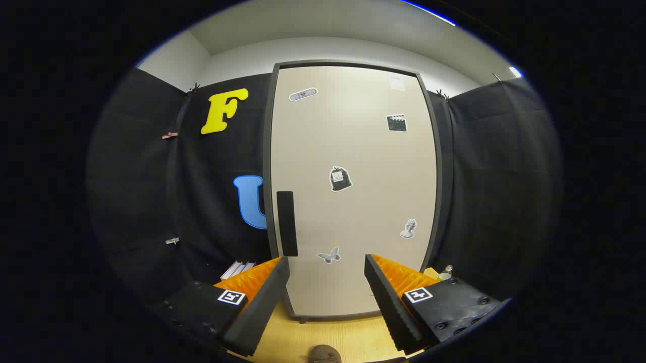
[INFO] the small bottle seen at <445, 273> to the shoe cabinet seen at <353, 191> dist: 53cm
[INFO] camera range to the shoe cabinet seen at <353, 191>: 32cm
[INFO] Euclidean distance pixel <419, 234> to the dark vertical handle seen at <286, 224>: 29cm
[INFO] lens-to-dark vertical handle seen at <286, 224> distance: 32cm
